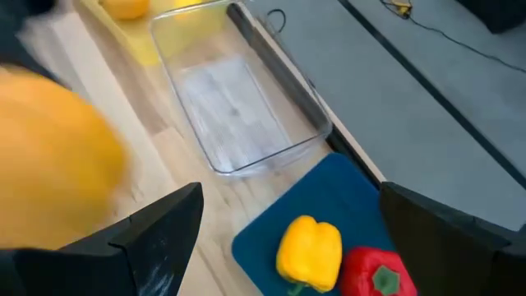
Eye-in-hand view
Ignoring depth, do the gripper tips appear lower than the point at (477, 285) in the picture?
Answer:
No.
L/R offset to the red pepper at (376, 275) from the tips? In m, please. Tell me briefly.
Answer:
That's 0.109 metres to the right.
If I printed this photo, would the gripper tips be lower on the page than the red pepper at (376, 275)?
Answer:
No.
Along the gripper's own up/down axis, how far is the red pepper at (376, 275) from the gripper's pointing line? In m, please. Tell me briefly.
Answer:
You need 0.174 metres down.
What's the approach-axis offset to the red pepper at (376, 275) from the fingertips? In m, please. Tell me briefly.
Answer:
About 0.127 metres, forward only.
